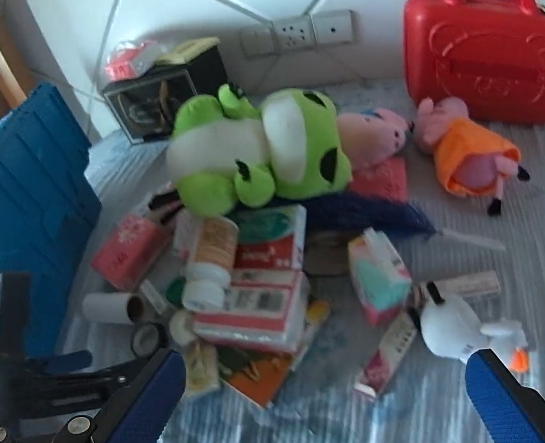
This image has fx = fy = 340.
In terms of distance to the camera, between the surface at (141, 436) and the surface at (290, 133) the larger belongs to the surface at (290, 133).
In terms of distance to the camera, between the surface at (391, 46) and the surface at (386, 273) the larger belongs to the surface at (391, 46).
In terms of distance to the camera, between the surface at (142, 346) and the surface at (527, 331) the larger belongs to the surface at (142, 346).
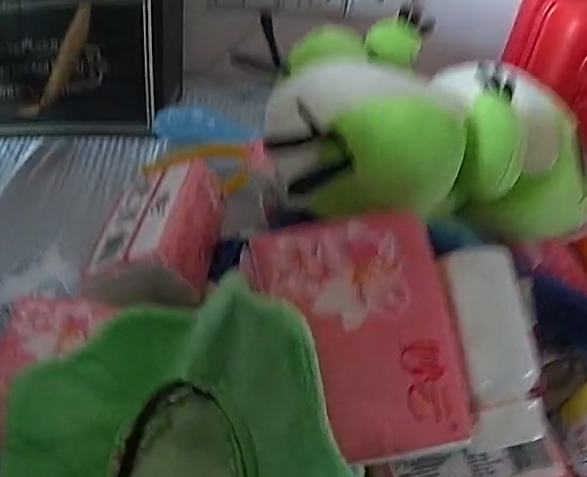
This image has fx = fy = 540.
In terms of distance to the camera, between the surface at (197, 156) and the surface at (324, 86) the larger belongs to the surface at (197, 156).
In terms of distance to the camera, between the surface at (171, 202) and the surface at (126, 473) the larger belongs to the surface at (171, 202).
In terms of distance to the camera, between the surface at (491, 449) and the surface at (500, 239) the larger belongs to the surface at (500, 239).
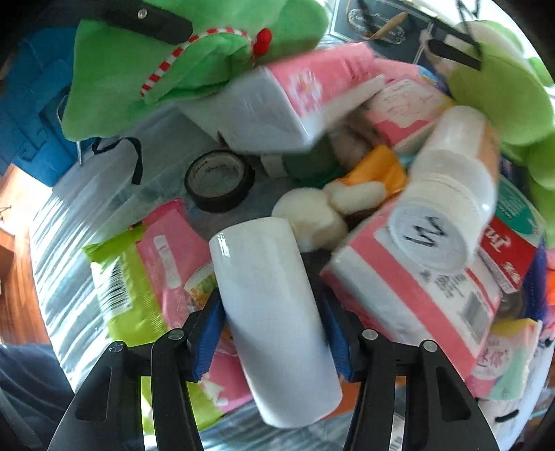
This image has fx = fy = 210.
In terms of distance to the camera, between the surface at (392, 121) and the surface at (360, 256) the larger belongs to the surface at (392, 121).
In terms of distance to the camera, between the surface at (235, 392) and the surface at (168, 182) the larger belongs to the surface at (168, 182).
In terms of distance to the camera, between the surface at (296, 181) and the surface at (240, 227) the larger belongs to the surface at (296, 181).
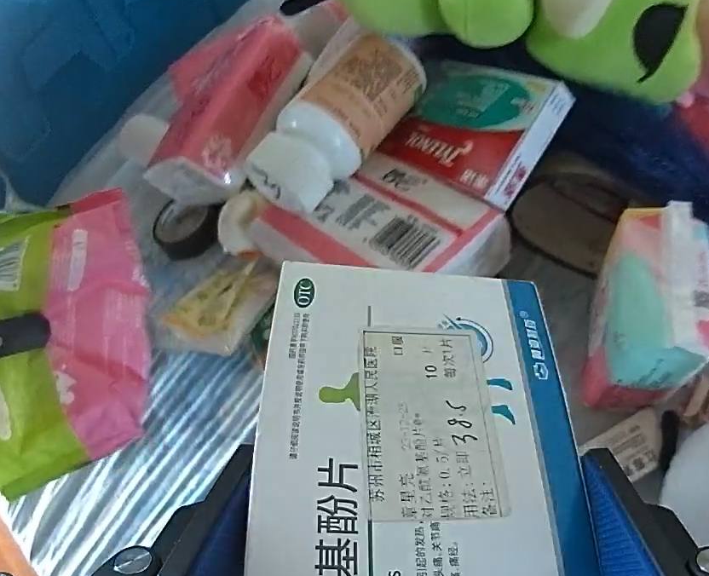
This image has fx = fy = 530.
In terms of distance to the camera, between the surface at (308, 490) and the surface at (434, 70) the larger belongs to the surface at (434, 70).
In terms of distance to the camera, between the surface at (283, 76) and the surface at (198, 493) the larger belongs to the surface at (283, 76).
